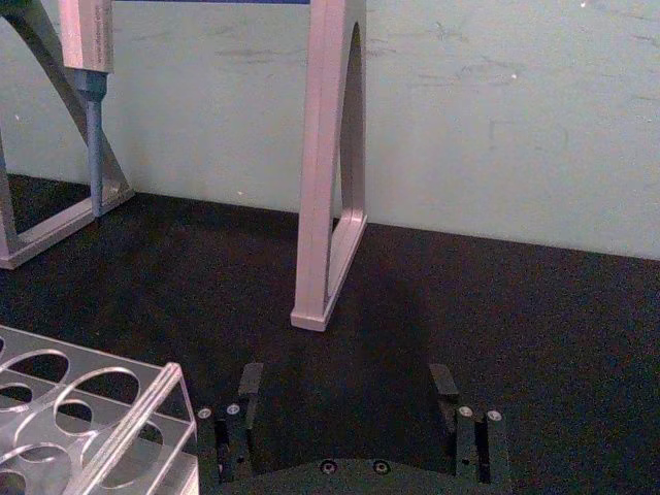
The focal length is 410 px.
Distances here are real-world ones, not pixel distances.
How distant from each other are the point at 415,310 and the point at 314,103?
16.7 centimetres

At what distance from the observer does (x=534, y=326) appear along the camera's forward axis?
294 mm

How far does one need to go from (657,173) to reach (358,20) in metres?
0.290

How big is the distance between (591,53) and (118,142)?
19.00 inches

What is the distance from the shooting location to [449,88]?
0.355 metres

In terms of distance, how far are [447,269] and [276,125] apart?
22.3cm

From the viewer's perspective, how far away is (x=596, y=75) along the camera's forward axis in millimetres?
324

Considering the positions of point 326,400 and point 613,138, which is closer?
point 326,400

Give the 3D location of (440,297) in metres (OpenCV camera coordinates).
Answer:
(0.090, 0.040, 0.323)

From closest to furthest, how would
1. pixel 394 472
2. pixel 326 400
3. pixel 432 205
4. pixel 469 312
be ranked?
pixel 394 472, pixel 326 400, pixel 469 312, pixel 432 205

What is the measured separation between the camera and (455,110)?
36.2 centimetres

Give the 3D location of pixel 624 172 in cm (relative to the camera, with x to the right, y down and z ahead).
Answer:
(26.0, -6.6, 35.2)

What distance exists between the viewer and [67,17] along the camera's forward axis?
0.801ft

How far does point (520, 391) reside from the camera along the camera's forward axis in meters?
0.244

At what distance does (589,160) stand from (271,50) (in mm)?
305

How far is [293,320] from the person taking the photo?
0.292m

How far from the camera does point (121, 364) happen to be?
6.71 inches

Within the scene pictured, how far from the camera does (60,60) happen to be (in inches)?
14.32

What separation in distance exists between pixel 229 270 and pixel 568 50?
33.2cm

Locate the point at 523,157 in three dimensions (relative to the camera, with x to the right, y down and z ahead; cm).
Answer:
(17.8, -8.2, 36.6)

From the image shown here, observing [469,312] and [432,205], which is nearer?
[469,312]

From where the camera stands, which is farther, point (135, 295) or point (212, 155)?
point (212, 155)

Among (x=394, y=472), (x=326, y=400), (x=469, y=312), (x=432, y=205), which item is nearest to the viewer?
(x=394, y=472)
